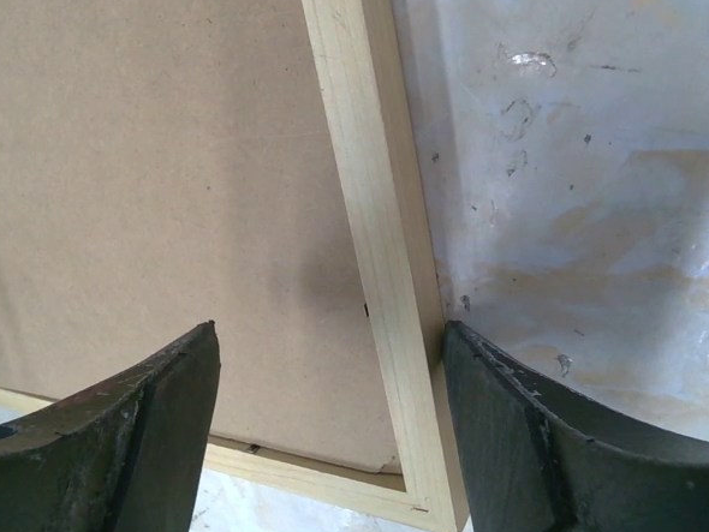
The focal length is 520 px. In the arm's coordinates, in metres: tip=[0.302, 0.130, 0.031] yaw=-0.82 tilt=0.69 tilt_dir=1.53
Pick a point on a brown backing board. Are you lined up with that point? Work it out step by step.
Brown backing board: pixel (88, 190)
Going straight down, the gripper lands at: (355, 311)
Gap right in the image ≈ -0.122 m
Gap up in the image ≈ 0.022 m
Image right, in the arm's axes = (cos(yaw), sin(yaw)) = (cos(-0.82), sin(-0.82)) = (0.682, -0.731)
Image up, in the arm's axes = (-sin(yaw), cos(yaw)) = (0.731, 0.682)
Move = gap right × image right + gap up × image up = -0.122 × (0.682, -0.731) + 0.022 × (0.731, 0.682) = (-0.067, 0.104) m
New position = tip + move = (0.302, 0.130) + (-0.067, 0.104) = (0.235, 0.234) m
Distance to move = √((-0.067)² + 0.104²) = 0.124 m
Lined up (within 0.02 m)? 0.124 ≥ 0.02, so no
